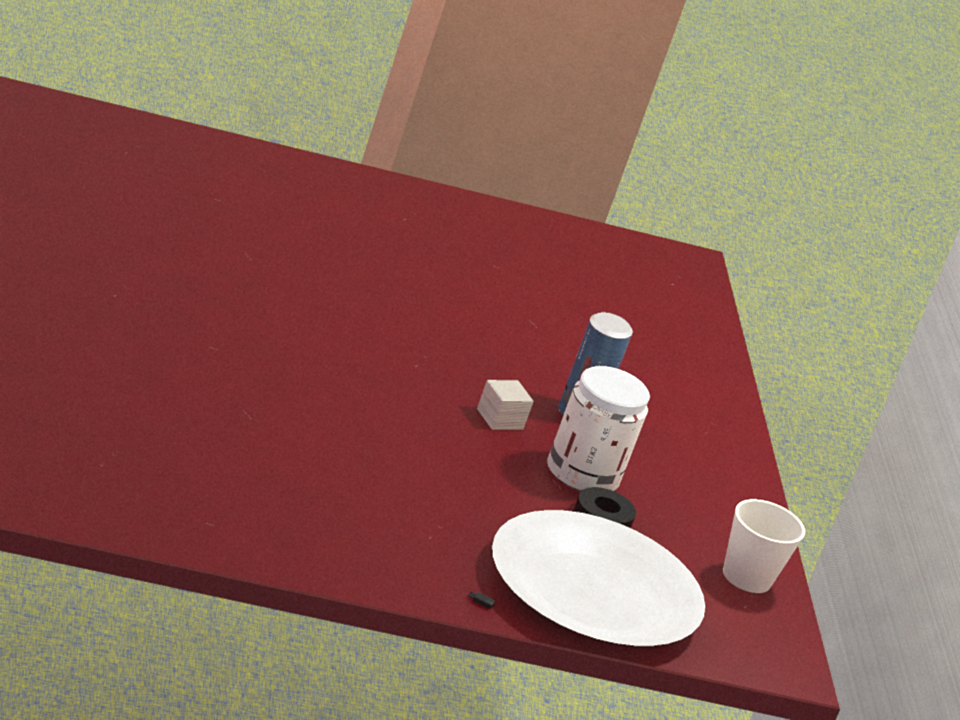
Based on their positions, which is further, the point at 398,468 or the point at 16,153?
the point at 16,153

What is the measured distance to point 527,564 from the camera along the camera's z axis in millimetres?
3536

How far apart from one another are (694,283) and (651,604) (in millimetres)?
817

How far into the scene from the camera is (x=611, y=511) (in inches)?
145.34

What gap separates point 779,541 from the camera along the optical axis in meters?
3.594

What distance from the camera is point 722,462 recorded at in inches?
152.62

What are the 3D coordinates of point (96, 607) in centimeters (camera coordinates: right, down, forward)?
(-55.7, 35.9, 464.6)

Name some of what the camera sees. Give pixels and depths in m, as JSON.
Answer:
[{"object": "jar", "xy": [599, 429], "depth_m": 3.669}]

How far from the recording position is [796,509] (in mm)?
5502

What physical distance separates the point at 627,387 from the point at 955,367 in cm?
75.2

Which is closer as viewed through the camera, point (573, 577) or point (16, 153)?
point (573, 577)

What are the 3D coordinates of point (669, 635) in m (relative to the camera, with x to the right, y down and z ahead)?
(0.206, 0.299, 3.476)

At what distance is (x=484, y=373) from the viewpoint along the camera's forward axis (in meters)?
3.888

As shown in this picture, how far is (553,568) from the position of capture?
11.647ft

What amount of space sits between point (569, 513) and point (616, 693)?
1.286m

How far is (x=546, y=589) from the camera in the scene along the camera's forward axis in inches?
138.16

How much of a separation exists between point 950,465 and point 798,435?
1.514 meters

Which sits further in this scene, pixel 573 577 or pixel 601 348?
pixel 601 348
